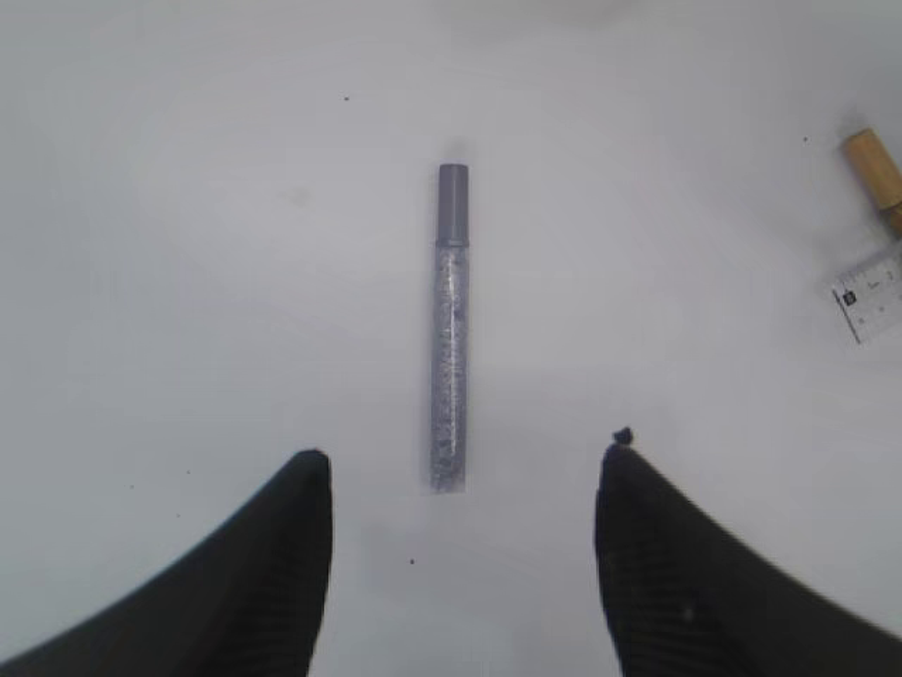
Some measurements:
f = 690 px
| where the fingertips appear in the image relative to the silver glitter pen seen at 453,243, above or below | below |
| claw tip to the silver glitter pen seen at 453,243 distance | 16 centimetres |
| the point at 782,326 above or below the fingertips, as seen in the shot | above |
